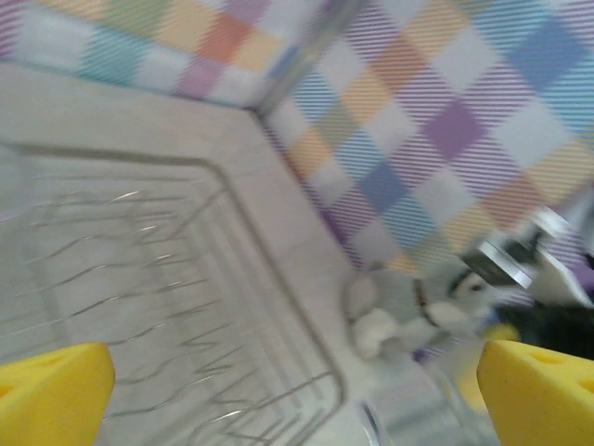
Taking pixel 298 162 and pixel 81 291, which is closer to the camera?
pixel 81 291

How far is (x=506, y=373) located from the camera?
0.083m

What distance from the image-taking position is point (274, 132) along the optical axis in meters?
0.904

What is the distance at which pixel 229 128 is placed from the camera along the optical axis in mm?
740

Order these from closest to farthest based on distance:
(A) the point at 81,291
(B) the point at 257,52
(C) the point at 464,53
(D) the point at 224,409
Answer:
(A) the point at 81,291 → (D) the point at 224,409 → (C) the point at 464,53 → (B) the point at 257,52

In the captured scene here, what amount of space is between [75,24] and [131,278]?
0.357m

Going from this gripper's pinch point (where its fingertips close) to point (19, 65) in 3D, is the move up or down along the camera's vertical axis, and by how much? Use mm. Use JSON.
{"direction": "up", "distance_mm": 242}

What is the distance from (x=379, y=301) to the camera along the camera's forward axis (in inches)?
23.67

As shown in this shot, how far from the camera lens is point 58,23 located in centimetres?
47.2

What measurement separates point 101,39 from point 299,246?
1.451ft

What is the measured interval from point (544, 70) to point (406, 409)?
599 millimetres

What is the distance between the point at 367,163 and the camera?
783 millimetres

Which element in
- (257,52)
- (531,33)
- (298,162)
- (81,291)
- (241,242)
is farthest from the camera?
(298,162)

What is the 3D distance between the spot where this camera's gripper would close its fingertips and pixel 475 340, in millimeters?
245

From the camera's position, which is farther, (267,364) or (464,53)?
(464,53)

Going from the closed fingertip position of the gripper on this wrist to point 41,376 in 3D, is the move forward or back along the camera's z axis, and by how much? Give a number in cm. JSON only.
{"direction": "back", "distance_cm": 2.2}

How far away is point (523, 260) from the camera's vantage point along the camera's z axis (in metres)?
0.266

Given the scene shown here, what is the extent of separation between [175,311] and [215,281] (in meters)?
0.077

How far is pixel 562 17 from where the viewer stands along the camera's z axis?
572mm

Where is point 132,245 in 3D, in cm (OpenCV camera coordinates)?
(-18.7, 2.5, 42.7)

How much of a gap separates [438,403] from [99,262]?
2.013 ft

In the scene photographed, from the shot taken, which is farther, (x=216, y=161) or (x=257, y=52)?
(x=257, y=52)

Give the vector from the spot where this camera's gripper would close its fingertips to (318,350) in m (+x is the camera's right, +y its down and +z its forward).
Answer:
(0.039, 0.149, 0.438)

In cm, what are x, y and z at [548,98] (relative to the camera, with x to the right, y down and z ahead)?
(42.3, -20.7, 59.6)

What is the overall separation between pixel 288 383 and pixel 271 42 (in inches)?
24.98

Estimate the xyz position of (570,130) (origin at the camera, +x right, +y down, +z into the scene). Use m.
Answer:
(0.452, -0.152, 0.585)

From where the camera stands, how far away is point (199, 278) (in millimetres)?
465
